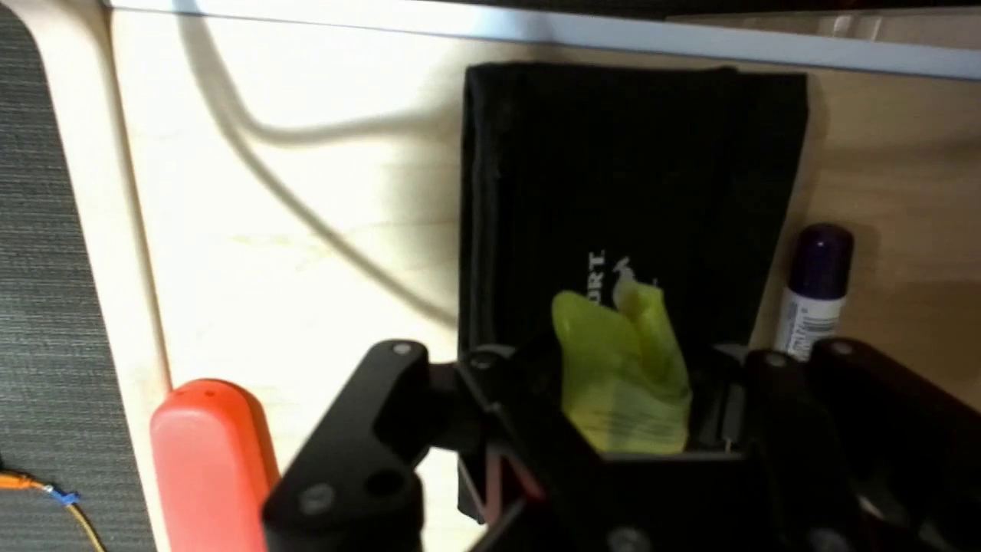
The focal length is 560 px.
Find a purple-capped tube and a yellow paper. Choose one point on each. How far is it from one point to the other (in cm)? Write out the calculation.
Purple-capped tube: pixel (816, 294), depth ≈ 18.4 cm
Yellow paper: pixel (625, 376), depth ≈ 13.8 cm
Offset in the image plane ≈ 7.5 cm
Depth offset = 18.4 - 13.8 = 4.6 cm
Total distance = sqrt(offset in the image plane^2 + depth offset^2) = sqrt(7.5^2 + 4.6^2) = 8.8 cm
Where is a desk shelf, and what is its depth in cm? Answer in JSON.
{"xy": [268, 298], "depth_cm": 20.5}
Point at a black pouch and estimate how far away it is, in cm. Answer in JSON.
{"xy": [636, 169], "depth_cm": 16.6}
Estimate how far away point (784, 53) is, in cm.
17.2
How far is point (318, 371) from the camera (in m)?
0.217
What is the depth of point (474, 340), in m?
0.185
